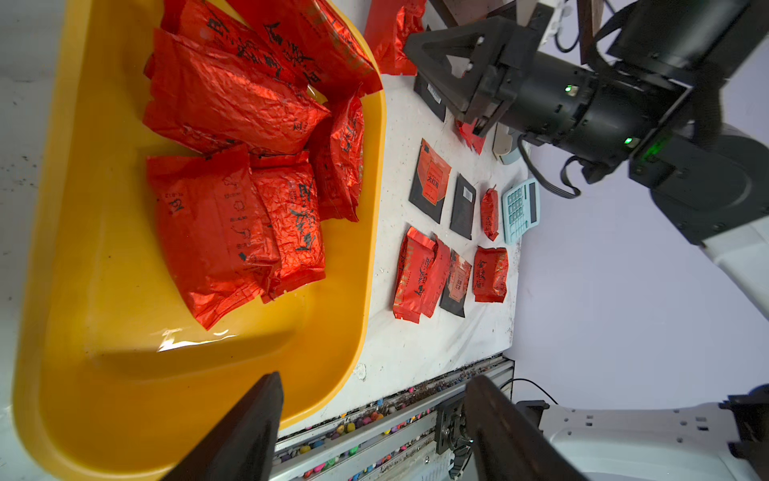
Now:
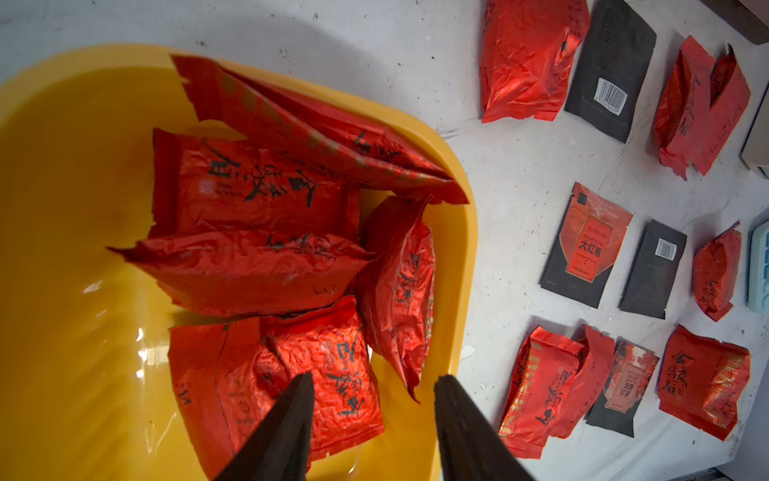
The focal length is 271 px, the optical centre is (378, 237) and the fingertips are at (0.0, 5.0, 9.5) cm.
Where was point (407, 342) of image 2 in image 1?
[349, 179]
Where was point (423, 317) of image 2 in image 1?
[357, 166]
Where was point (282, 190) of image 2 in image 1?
[259, 61]
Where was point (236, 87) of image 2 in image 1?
out of view
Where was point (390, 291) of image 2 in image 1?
[338, 140]
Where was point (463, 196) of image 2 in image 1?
[380, 85]
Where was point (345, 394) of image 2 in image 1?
[302, 230]
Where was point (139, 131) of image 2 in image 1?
out of view
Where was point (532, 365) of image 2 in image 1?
[410, 251]
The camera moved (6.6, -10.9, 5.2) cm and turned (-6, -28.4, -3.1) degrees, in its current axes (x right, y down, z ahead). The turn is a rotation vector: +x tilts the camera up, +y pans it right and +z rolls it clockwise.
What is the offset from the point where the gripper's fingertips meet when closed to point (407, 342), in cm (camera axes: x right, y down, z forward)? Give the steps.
Match in image 1: (349, 179)
Lens distortion: small
With the camera's turn undone = (349, 179) rotated by (6, 28.4, 3.1) degrees = (495, 144)
Shift in y = 144 - 342 = -198 px
Pixels from centre = 144 - 237 = -93 px
Depth = (focal length * move down - pixels from centre * move ahead) / shift = (271 * (-10.9) - (-93) * 5.2) / (-198) = (-2953.9 - (-483.6)) / (-198) = -2470.3 / (-198) = 12.5 cm
Right of the camera ~ 1.4 cm
Down from the camera ~ 4.6 cm
Offset = (right, down, depth) - fingertips = (1.4, 4.6, 12.5) - (0.0, 5.0, 9.5) = (1.4, -0.4, 3.0) cm
Between the fingers? no
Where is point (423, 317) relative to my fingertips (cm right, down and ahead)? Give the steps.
Match in image 1: (357, 166)
Lens distortion: small
With the camera's turn undone = (357, 166) rotated by (6, 28.4, 3.1) degrees = (506, 128)
Shift in y = 128 - 317 = -189 px
Pixels from centre = 128 - 237 = -109 px
Depth = (focal length * move down - pixels from centre * move ahead) / shift = (271 * (-10.9) - (-109) * 5.2) / (-189) = (-2953.9 - (-566.8)) / (-189) = -2387.1 / (-189) = 12.6 cm
Right of the camera ~ 2.1 cm
Down from the camera ~ 3.5 cm
Offset = (right, down, depth) - fingertips = (2.1, 3.5, 12.6) - (0.0, 5.0, 9.5) = (2.1, -1.5, 3.1) cm
Between the fingers? no
